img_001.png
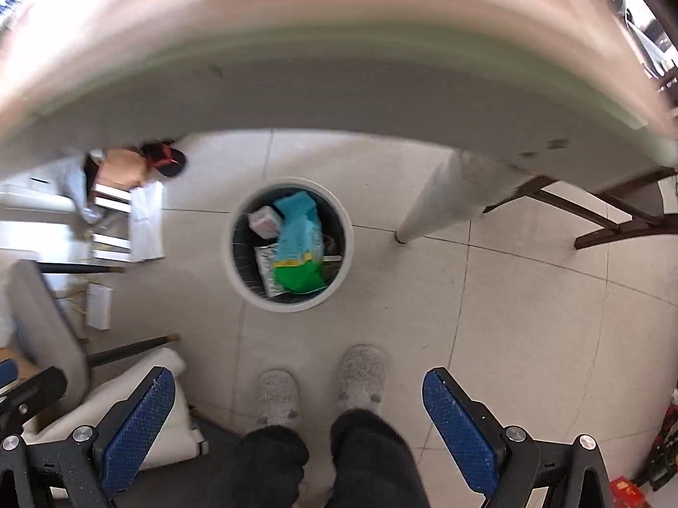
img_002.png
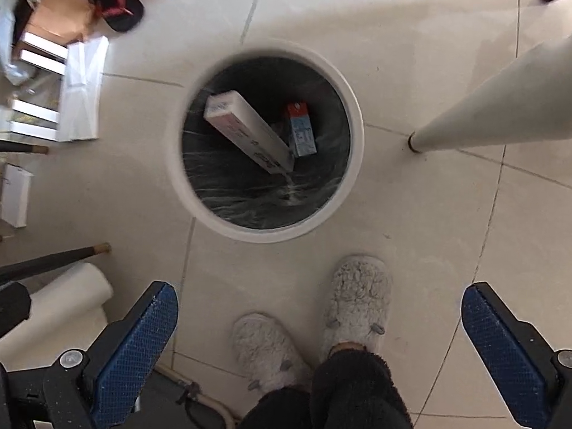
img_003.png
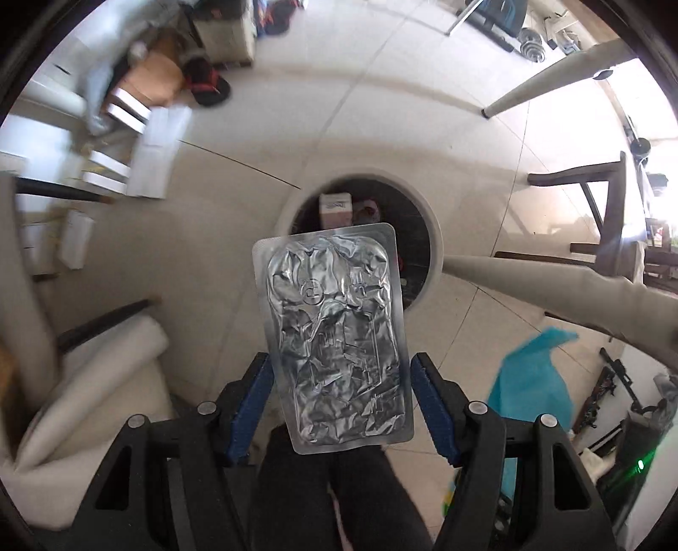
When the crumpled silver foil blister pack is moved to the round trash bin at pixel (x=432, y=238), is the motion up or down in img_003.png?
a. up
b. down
a. up
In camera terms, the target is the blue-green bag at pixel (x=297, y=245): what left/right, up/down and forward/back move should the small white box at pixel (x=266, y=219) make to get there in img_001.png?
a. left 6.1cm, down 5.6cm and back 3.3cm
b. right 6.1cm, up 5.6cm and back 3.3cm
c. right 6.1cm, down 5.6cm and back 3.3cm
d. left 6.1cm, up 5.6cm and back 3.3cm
c. right 6.1cm, down 5.6cm and back 3.3cm
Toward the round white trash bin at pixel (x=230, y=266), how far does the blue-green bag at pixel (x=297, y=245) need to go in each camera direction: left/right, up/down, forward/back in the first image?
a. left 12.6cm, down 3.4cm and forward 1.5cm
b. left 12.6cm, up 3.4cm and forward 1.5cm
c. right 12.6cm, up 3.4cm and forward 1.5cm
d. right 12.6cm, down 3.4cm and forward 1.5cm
a. left 12.6cm, down 3.4cm and forward 1.5cm
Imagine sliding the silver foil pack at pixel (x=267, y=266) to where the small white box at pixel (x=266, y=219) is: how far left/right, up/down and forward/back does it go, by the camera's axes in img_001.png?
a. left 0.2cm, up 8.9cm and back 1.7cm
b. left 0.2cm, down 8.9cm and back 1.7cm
a. left 0.2cm, up 8.9cm and back 1.7cm
